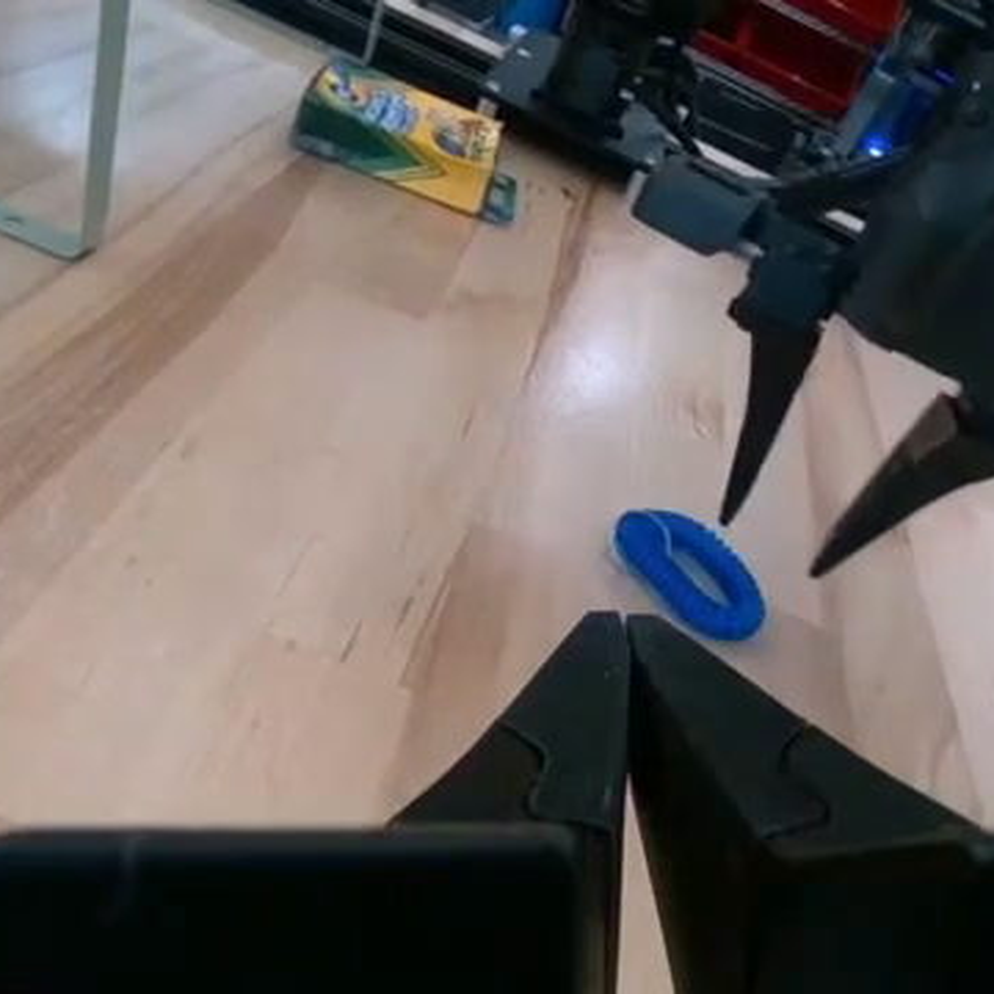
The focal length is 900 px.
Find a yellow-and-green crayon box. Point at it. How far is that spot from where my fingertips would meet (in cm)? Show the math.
Where the fingertips would meet: at (628, 661), depth ≈ 11.0 cm
Yellow-and-green crayon box: at (376, 125), depth ≈ 44.1 cm
Ahead = object depth − fingertip depth = 44.1 − 11.0 = 33.1 cm
Right of the fingertips ≈ -9.4 cm
Down from the fingertips ≈ -20.7 cm
Straight-line distance = √(ahead² + right² + down²) = √(33.1² + (-9.4)² + (-20.7)²) = 40.2 cm
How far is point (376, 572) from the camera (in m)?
0.259
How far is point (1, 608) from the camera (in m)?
0.206
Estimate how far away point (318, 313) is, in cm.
34.4
